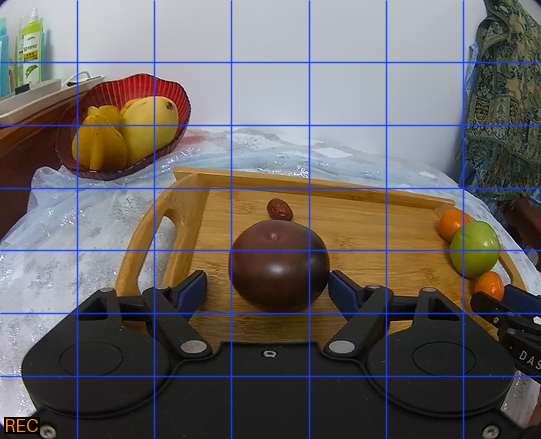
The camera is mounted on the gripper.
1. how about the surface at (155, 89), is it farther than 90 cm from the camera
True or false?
false
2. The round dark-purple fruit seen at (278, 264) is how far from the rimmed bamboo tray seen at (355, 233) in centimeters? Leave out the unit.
13.2
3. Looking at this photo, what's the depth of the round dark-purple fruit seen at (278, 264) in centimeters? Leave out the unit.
13.5
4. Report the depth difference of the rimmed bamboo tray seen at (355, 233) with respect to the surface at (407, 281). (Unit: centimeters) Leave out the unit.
4.5
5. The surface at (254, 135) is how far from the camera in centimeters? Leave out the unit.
50.5
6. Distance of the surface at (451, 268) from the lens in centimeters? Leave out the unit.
21.0
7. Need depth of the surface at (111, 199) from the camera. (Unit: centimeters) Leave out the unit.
24.4
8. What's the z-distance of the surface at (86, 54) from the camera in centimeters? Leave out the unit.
39.2
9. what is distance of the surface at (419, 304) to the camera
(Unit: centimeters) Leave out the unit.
7.9
